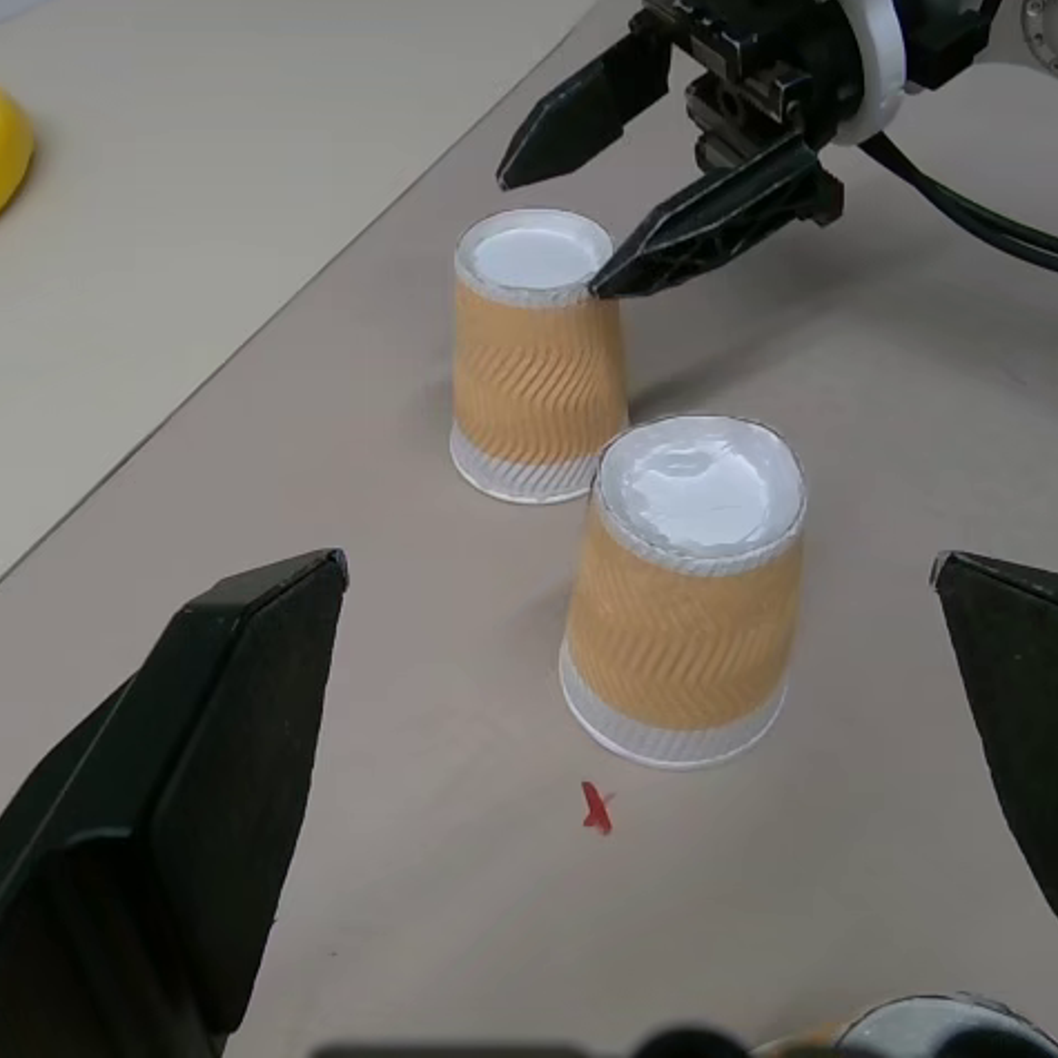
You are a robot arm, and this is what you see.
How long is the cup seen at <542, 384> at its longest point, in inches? Approximately 3.9 in
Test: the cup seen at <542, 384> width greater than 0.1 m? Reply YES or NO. NO
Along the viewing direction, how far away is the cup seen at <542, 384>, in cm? Approximately 28.8 cm
